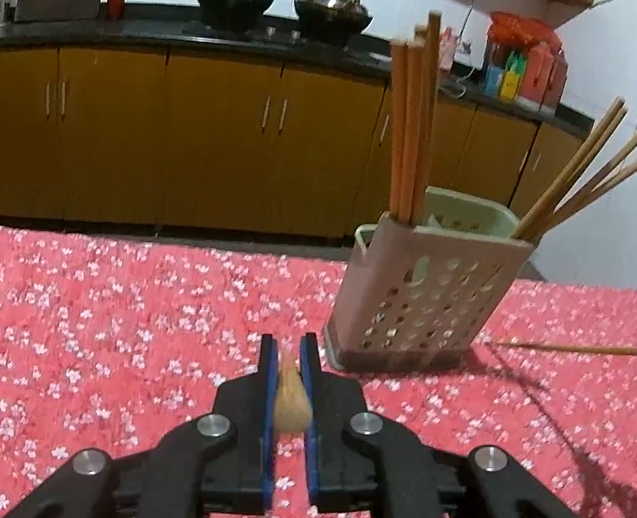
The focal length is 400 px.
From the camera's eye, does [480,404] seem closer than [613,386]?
Yes

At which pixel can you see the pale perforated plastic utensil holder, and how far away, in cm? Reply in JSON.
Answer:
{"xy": [428, 305], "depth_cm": 29.8}

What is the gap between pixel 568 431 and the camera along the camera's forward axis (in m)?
0.309

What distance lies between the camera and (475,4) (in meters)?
1.702

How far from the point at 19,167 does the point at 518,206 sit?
2.156m

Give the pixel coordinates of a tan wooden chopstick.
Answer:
(291, 398)

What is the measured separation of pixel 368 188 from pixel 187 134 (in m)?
0.711

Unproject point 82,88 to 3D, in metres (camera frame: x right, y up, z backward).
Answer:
(-0.756, 0.554, -1.060)

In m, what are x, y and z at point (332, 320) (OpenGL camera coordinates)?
(0.012, -0.053, -0.344)

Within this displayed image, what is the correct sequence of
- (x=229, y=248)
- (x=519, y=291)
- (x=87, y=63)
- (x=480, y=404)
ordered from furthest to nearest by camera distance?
(x=229, y=248) → (x=87, y=63) → (x=519, y=291) → (x=480, y=404)

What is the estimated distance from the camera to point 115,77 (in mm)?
1077

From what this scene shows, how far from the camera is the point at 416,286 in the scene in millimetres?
278

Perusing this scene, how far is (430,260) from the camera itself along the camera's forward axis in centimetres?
26.3

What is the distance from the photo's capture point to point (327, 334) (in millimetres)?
348

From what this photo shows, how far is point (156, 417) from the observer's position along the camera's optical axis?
0.793ft

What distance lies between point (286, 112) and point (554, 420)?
48.16 inches

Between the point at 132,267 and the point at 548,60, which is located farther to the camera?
the point at 548,60

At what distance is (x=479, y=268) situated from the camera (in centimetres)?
27.9

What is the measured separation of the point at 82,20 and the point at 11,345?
5.293 ft
